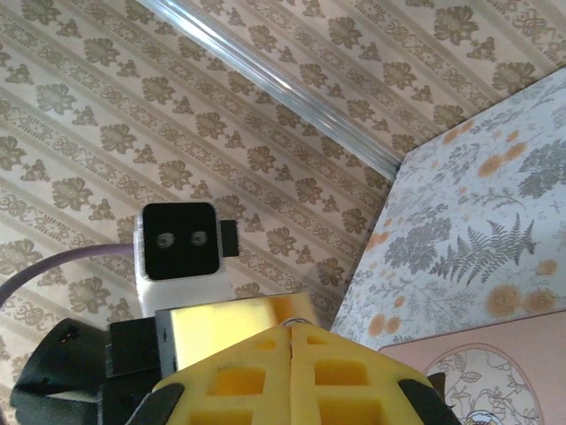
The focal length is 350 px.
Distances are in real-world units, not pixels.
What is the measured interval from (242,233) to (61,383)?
0.559m

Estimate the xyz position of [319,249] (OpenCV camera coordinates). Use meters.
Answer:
(0.079, 0.086, 0.803)

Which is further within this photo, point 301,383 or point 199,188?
point 199,188

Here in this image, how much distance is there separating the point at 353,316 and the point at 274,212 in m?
0.285

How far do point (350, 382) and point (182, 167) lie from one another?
2.353 feet

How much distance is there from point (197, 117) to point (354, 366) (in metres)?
0.770

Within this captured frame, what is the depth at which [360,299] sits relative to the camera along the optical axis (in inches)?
25.49

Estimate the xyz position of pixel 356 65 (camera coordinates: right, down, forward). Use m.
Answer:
(0.146, -0.299, 0.705)

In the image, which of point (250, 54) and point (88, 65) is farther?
point (250, 54)

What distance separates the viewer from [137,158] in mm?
710

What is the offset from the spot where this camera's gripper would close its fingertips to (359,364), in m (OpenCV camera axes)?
(0.014, -0.005, -0.023)

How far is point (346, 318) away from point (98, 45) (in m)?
0.763

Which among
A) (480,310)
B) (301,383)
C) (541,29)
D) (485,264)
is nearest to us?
(301,383)

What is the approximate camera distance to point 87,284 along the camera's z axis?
625mm

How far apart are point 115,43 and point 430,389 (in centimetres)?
88.3

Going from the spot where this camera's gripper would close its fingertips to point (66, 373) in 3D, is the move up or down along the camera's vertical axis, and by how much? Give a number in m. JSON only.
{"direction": "down", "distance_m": 0.058}

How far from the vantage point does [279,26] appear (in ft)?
2.331

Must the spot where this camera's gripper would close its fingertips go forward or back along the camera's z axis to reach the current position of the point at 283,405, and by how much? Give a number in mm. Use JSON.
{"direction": "back", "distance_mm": 36}

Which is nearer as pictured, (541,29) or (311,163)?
(541,29)

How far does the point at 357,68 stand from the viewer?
2.329ft

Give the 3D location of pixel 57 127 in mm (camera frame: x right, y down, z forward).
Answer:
(-450, -168, 673)

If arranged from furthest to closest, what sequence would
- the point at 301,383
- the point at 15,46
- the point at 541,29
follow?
the point at 15,46 > the point at 541,29 > the point at 301,383

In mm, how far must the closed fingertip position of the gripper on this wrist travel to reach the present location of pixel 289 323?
11

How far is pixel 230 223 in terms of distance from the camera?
204 millimetres

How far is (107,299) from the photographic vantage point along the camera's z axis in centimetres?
63.0

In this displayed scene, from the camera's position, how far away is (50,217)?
637mm

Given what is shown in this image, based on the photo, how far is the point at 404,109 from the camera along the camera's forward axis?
742 millimetres
